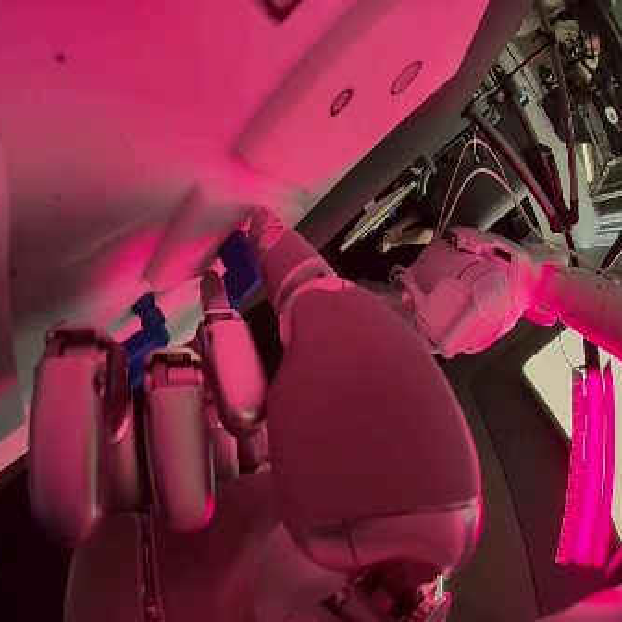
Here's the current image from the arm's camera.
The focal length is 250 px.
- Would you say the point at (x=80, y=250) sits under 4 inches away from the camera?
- yes
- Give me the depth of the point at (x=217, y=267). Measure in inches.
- approximately 6.0 inches
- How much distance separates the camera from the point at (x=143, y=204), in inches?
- approximately 2.8 inches
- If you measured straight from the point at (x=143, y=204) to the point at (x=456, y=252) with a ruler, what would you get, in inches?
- approximately 10.9 inches
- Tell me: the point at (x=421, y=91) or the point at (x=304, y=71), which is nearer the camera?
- the point at (x=304, y=71)
